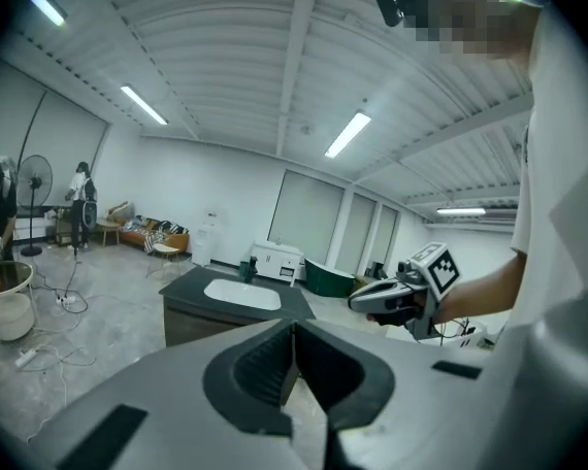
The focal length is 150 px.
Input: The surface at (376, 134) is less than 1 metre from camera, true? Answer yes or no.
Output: no
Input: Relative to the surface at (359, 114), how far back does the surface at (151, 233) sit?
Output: 1.26 metres
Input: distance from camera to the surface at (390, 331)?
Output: 1.61 metres
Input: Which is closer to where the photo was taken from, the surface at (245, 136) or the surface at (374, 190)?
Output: the surface at (245, 136)
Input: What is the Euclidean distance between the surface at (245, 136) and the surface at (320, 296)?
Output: 3.86 metres
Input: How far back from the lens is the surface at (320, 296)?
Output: 3.22 metres
